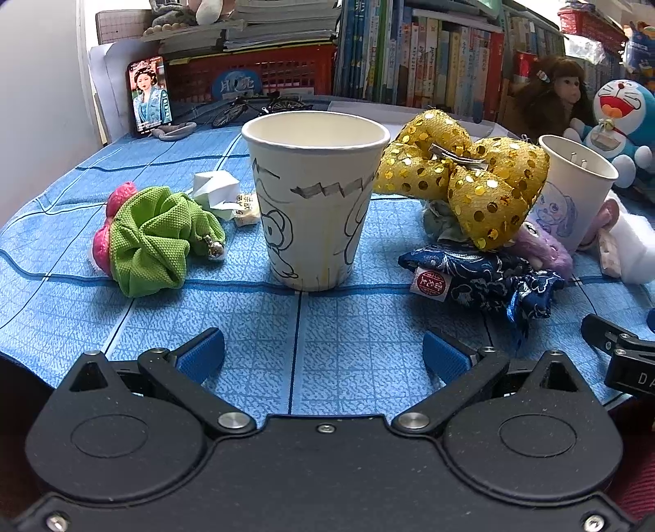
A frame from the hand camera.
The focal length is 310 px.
If I drew a straight line from the point at (281, 394) to the phone seen at (150, 94), how long would it be? Answer in cm. Roughly is fine. Return JSON. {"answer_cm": 58}
If I drew a straight line from the dark blue brocade pouch seen at (483, 278) to the green scrunchie seen at (156, 240), how long would it be? Answer in cm. Roughly is fine. Return JSON. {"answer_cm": 18}
If I drew a straight line from the gold sequin bow seen at (467, 180) to the point at (108, 370), how long would it be? Answer in cm. Roughly is fine. Return JSON. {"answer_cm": 19}
If I drew a straight line from the point at (278, 344) to the point at (113, 41), how long would it be? Answer in cm. Roughly is fine. Return JSON. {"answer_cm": 62}
If I drew a straight line from the point at (265, 282) to the point at (445, 324), how long would it be? Answer in cm. Roughly is fine. Return JSON. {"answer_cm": 11}
Now determine: the phone seen at (150, 94) or the dark blue brocade pouch seen at (483, 278), which is farther from the camera? Return JSON. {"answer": "phone"}
What distance is the gold sequin bow seen at (467, 180) from the camera at? Answer in cm. Roughly is fine. Return JSON. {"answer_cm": 16}
